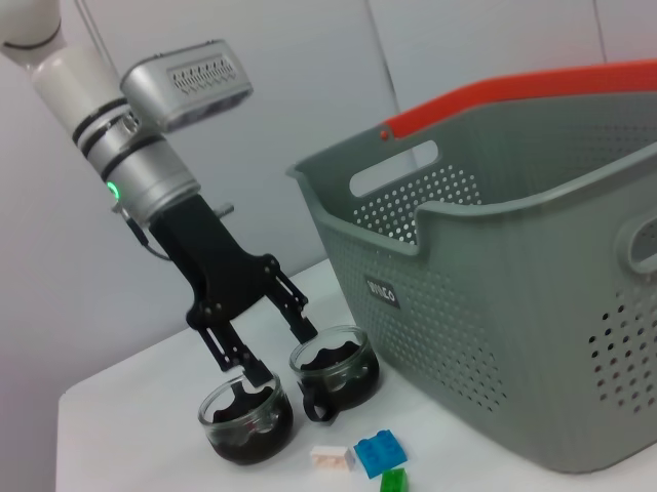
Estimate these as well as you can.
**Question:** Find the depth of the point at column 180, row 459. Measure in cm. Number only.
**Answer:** 58.7

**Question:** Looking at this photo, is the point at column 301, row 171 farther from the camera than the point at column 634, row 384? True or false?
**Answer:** true

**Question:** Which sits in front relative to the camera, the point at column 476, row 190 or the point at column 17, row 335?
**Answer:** point at column 476, row 190

